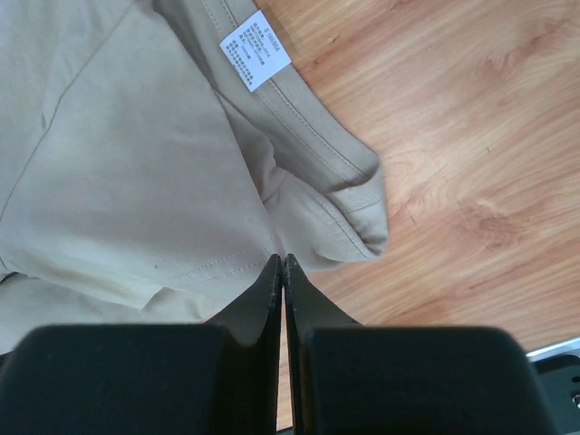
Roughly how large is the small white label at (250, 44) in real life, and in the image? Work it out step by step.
Real span ≈ 3.0 cm
Endpoints: (239, 27), (271, 75)
Span in pixels = √((271 − 239)² + (75 − 27)²) = 58 px
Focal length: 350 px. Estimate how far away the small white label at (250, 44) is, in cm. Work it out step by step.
Depth = focal length × real span / span in pixels = 350 × 3.0 / 58 = 18.1 cm
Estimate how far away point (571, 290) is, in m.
0.236
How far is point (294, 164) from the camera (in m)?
0.220
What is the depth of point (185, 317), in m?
0.270
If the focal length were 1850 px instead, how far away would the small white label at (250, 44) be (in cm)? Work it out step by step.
Depth = focal length × real span / span in pixels = 1850 × 3.0 / 58 = 95.7 cm
